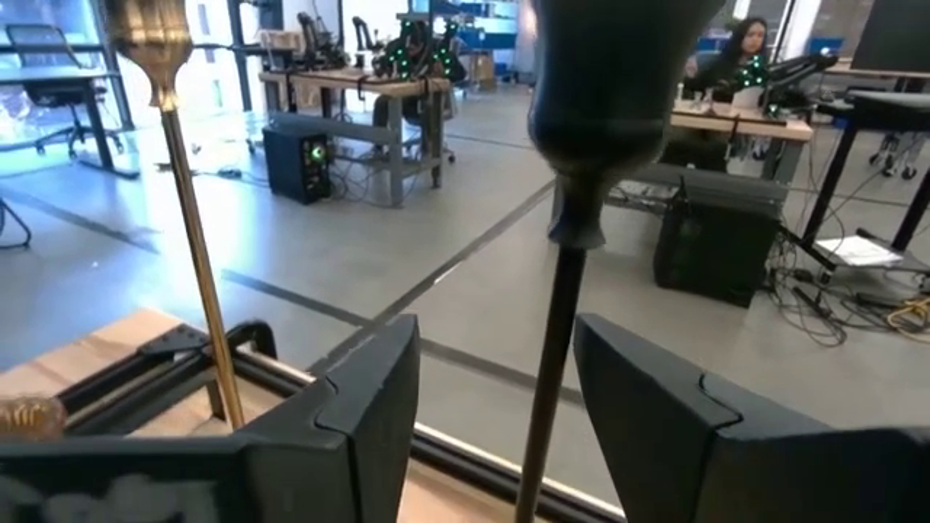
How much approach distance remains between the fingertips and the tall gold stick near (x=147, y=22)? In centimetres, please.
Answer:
~6.7 cm
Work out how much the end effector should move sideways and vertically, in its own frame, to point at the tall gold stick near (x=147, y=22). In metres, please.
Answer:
left by 0.110 m / up by 0.074 m
